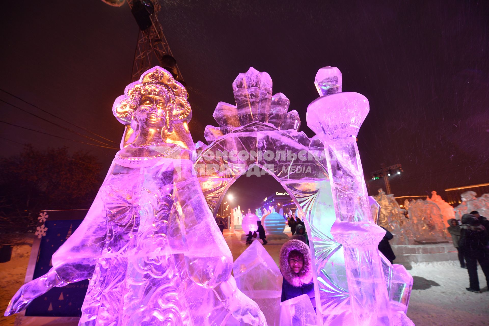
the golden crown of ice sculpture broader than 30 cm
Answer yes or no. Yes.
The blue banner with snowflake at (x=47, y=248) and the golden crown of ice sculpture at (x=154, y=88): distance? 296 cm.
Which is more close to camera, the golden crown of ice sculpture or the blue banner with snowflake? The golden crown of ice sculpture.
